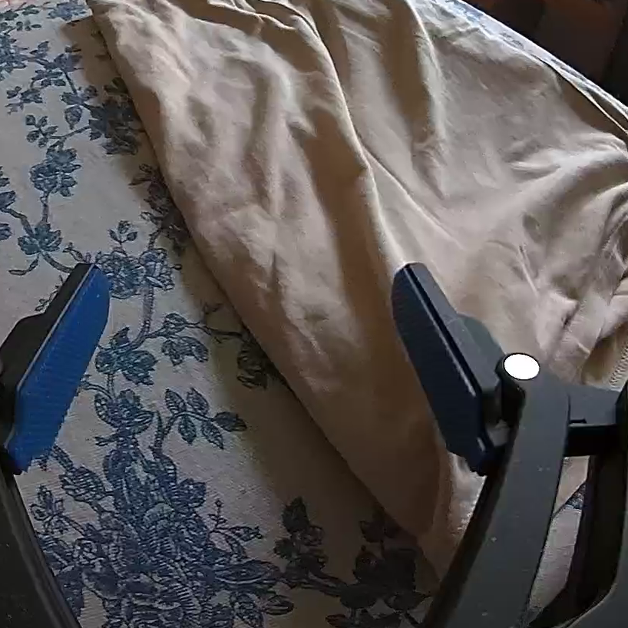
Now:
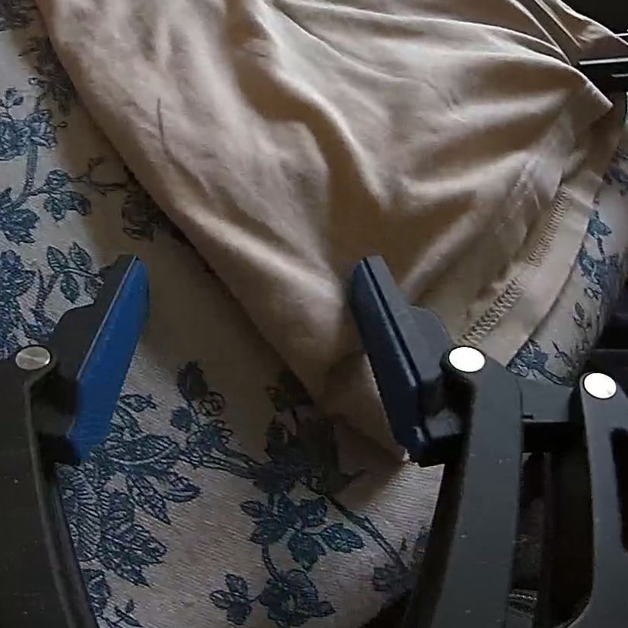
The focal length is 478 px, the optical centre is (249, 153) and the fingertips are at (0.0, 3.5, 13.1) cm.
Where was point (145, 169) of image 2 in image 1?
[255, 318]
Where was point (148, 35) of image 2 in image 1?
[261, 180]
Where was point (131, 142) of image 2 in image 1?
[245, 294]
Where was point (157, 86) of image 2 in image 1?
[272, 239]
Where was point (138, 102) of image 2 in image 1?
[255, 258]
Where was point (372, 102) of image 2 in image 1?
[460, 247]
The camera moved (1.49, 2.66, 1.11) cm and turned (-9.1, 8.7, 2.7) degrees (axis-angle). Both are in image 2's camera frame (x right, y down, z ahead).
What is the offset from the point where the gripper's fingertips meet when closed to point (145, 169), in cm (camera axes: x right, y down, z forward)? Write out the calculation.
In image 1: (255, 318)
Lens distortion: too large to triangulate
Depth ≈ 14.2 cm
Right of the camera = (x - centre x) * depth / focal length = (145 - 249) * 14.2 / 478 = -3.1 cm
Down from the camera = (y - centre y) * depth / focal length = (169 - 153) * 14.2 / 478 = 0.5 cm
Offset = (right, down, depth) - fingertips = (-3.1, 0.5, 14.2) - (0.0, 3.5, 13.1) = (-3.1, -3.0, 1.1) cm
Between the fingers? no
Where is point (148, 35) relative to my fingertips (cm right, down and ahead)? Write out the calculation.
In image 1: (261, 180)
Lens distortion: small
Without the rotation = (261, 180) rotated by (9.1, -8.7, -2.7) degrees = (187, 105)
Parallax in y = 105 - 35 = 70 px
Pixels from centre = 105 - 153 = -48 px
Depth = (focal length * move down - pixels from centre * move ahead) / parallax = (478 * 2.66 - (-48) * 1.11) / 70 = (1271.48 - (-53.28)) / 70 = 1324.76 / 70 = 18.9 cm
Right of the camera ≈ -4.2 cm
Down from the camera ≈ -4.8 cm
Offset = (right, down, depth) - fingertips = (-4.2, -4.8, 18.9) - (0.0, 3.5, 13.1) = (-4.2, -8.3, 5.8) cm
Between the fingers? no
